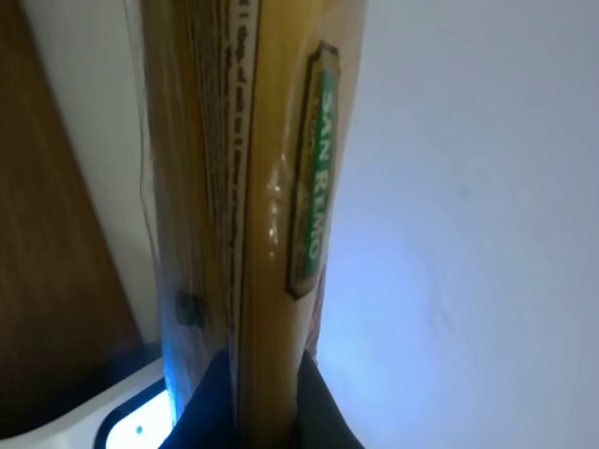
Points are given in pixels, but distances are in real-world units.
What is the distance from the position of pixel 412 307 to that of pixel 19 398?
22.0 centimetres

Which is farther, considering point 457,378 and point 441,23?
point 457,378

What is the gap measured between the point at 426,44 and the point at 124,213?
219 millimetres

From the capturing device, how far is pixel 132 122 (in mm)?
265

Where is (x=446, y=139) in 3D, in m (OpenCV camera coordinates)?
(0.074, -0.044, 0.215)

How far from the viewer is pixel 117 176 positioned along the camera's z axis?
0.905 ft

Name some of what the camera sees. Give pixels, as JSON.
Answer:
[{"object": "white scanner", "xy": [134, 418]}, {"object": "packet", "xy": [240, 187]}]

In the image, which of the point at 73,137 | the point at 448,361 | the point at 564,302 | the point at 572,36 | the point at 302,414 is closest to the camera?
the point at 302,414

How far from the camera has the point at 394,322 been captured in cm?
24.4

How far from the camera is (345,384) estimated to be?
262 mm

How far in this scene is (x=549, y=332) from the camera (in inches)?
8.71

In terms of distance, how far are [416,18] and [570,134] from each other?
0.091 m

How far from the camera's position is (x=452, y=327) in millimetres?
236

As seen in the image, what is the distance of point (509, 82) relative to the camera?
20.2 cm

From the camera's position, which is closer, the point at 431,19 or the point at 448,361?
the point at 431,19

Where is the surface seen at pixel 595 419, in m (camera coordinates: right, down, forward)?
(0.152, 0.101, 0.224)

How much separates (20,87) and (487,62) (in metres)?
0.281

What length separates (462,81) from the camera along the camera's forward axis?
0.207 metres
